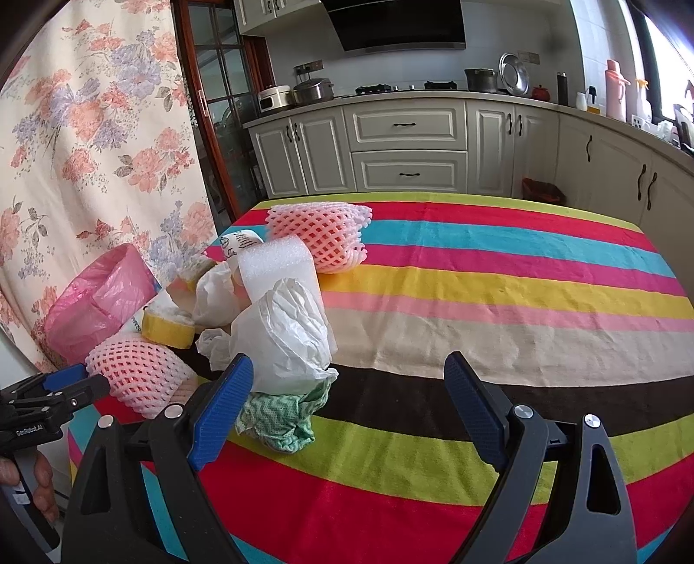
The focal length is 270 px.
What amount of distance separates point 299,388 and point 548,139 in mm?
1752

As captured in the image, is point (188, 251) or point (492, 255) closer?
point (492, 255)

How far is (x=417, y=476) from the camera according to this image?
0.424 feet

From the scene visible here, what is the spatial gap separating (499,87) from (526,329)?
1699mm

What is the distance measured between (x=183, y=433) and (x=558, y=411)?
0.218m

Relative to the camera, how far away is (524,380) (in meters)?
0.159

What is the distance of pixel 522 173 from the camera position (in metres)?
1.265

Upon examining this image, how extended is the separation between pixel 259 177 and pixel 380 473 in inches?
95.03

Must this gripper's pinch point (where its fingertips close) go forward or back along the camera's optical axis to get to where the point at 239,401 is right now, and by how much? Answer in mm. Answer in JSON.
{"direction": "back", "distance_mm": 29}

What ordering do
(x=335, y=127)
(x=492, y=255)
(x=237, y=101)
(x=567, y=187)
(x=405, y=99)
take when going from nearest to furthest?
(x=492, y=255), (x=567, y=187), (x=405, y=99), (x=335, y=127), (x=237, y=101)

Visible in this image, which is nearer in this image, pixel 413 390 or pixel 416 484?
pixel 416 484

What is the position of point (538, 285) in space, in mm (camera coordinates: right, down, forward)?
(196, -1, 226)

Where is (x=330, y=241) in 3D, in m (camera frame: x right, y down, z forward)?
(-0.016, -0.042, 0.249)

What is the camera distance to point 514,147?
1187 millimetres

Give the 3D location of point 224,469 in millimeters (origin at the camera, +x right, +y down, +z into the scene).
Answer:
(-90, 133, 146)

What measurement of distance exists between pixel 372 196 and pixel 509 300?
30.8cm

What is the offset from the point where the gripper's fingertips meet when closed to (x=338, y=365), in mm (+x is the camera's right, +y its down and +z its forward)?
(-8, 26, 75)

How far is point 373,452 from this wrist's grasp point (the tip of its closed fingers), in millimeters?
73

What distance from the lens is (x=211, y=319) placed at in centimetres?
23.9

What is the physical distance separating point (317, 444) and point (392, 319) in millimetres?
123

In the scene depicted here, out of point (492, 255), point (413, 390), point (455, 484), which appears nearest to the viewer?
point (455, 484)

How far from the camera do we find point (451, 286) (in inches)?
9.86

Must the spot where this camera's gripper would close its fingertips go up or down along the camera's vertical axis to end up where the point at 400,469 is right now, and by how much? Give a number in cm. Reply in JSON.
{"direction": "down", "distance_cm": 7.7}

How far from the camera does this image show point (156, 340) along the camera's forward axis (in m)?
0.198

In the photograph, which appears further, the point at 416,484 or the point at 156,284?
the point at 156,284

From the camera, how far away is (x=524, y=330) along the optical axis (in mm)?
192

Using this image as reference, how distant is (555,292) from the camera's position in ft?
0.703
